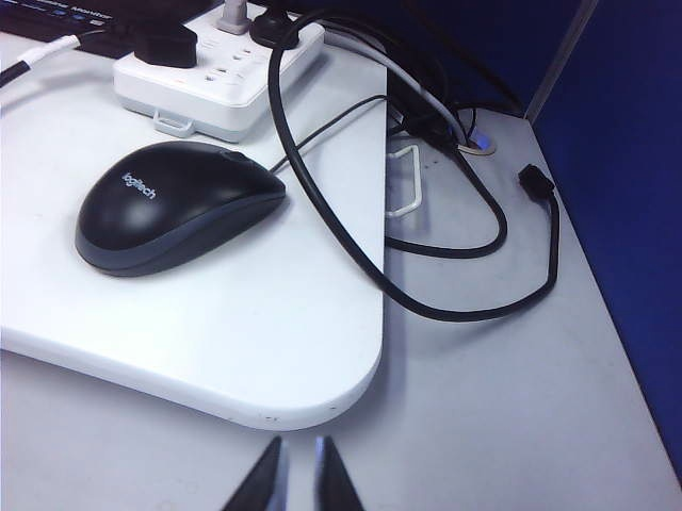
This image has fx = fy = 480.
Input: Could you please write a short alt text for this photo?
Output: A desk with a white raised surface holding a computer mouse and a power strip, with loose black cables hanging over its right side.
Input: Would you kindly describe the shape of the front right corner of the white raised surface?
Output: The corner is smoothly rounded.
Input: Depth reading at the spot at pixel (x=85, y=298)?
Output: 20.9 cm from the camera.
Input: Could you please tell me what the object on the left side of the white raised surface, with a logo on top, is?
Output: A black Logitech computer mouse
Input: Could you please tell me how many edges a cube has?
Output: 12 edges
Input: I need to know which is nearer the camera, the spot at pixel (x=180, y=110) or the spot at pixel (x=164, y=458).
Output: Going with the spot at pixel (x=164, y=458).
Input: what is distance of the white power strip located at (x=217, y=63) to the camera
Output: Close to 33.2 cm.
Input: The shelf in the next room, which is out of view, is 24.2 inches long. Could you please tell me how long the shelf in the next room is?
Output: The shelf in the next room is 24.2 inches long.
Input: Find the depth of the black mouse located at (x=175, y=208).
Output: About 21.6 cm.
